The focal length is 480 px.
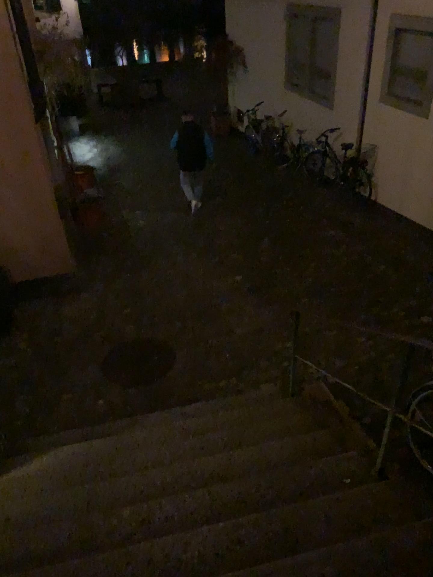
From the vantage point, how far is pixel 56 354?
4.73 m

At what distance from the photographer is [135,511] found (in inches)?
95.4

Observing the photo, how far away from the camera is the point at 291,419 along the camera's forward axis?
11.0 feet

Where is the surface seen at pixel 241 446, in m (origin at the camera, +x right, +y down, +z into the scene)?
(0.16, 1.04, 3.02)

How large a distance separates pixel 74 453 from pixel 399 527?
2.20 meters

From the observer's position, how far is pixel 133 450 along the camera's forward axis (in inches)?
126

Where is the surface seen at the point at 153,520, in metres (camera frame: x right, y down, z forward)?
(-0.30, 1.16, 2.31)

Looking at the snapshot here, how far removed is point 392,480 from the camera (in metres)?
2.41

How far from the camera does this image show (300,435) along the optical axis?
3.06 m

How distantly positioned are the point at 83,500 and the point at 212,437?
3.06 ft

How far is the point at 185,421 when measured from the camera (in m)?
3.59

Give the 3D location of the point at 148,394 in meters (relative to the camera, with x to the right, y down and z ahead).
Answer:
(-0.58, 0.98, 4.18)

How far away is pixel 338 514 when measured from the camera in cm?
216

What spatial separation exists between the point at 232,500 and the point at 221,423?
1055 millimetres

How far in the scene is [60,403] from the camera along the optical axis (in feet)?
13.6
